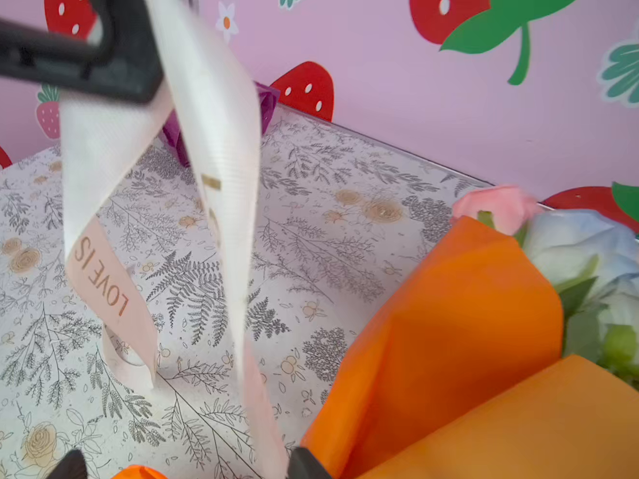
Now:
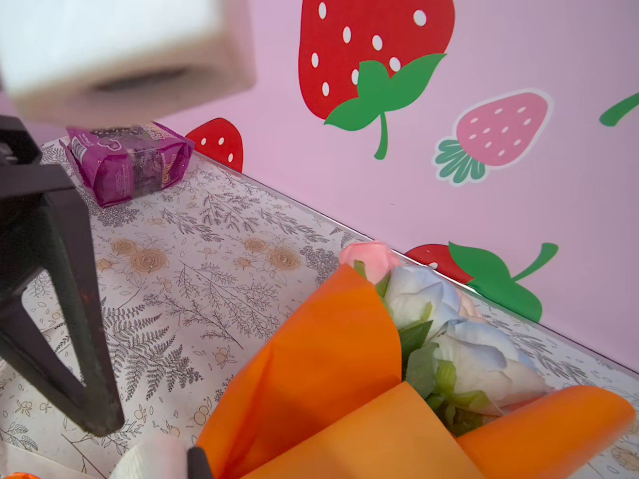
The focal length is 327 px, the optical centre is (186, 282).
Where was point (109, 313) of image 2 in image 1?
[195, 267]
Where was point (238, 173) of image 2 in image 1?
[327, 122]
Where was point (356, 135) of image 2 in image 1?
[484, 57]
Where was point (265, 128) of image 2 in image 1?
[362, 66]
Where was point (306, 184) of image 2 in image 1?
[411, 127]
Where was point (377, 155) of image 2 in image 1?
[513, 80]
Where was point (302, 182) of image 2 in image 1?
[406, 124]
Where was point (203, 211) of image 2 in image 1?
[289, 164]
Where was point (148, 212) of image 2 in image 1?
hidden
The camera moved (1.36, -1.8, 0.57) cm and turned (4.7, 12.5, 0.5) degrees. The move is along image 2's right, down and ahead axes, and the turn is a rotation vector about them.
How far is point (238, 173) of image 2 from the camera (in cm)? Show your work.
In image 1: (327, 122)
Lens distortion: small, but non-square pixels can throw off triangulation
Estimated depth ≈ 58.1 cm
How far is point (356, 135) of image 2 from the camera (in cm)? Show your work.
In image 1: (484, 57)
Lens distortion: small, but non-square pixels can throw off triangulation
Estimated depth ≈ 43.0 cm
